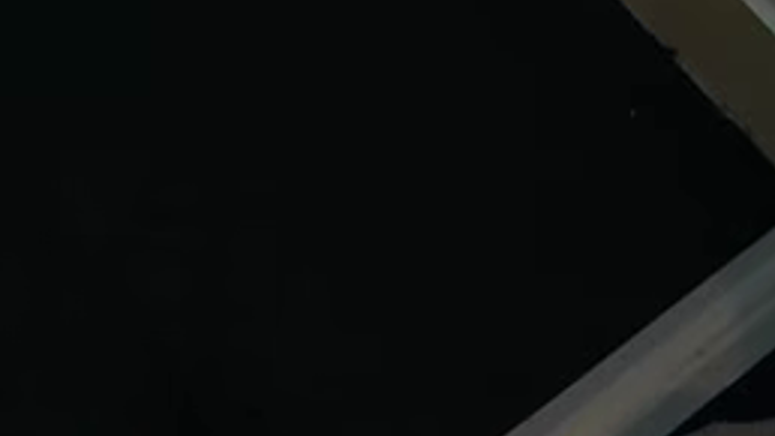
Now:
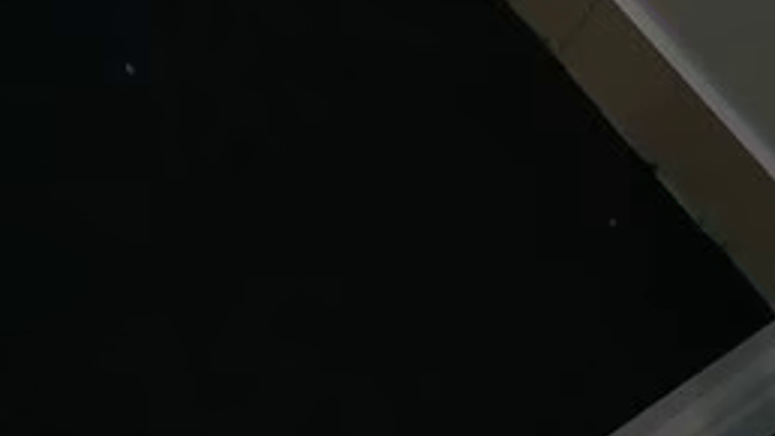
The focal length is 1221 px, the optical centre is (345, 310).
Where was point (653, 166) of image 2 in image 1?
[673, 52]
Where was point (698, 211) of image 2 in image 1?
[721, 97]
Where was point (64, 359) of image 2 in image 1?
[77, 289]
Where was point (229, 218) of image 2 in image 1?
[237, 133]
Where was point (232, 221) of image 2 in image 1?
[240, 136]
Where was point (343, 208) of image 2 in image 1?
[354, 116]
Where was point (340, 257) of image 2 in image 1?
[353, 167]
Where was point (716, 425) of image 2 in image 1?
[745, 318]
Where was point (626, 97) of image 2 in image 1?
out of view
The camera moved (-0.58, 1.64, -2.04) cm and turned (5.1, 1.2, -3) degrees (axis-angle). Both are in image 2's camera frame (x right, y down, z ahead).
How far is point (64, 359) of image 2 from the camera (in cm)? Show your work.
Match in image 1: (77, 289)
Lens distortion: small
Without the rotation = (77, 289) rotated by (-5.1, -1.2, 3) degrees = (48, 383)
Parallax in y = 383 - 359 = 24 px
Pixels from centre = 383 - 310 = 73 px
Depth = (focal length · move down - pixels from centre · move ahead) / parallax = (1221 · 1.64 - 73 · (-2.04)) / 24 = (2002.44 - (-148.92)) / 24 = 2151.36 / 24 = 89.6 cm
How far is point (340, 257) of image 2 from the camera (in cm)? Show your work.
Match in image 1: (353, 167)
Lens distortion: small
Without the rotation = (353, 167) rotated by (-5.1, -1.2, 3) degrees = (332, 276)
Parallax in y = 276 - 257 = 19 px
Pixels from centre = 276 - 310 = -34 px
Depth = (focal length · move down - pixels from centre · move ahead) / parallax = (1221 · 1.64 - (-34) · (-2.04)) / 19 = (2002.44 - 69.36) / 19 = 1933.08 / 19 = 101.7 cm
